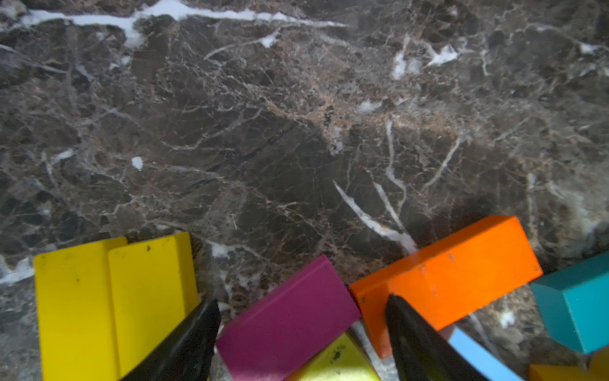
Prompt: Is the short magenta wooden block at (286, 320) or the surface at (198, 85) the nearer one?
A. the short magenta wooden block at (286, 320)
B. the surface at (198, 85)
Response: A.

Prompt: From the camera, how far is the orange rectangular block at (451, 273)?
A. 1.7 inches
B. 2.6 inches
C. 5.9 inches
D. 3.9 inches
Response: D.

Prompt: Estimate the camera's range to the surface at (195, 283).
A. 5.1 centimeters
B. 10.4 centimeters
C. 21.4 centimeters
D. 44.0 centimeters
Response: B.

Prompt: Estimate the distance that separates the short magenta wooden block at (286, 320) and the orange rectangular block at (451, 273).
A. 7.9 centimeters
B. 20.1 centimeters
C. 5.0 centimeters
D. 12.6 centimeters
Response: A.

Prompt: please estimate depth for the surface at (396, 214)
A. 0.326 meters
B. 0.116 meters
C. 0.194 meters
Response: B.

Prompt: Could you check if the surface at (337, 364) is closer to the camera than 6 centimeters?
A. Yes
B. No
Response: B.

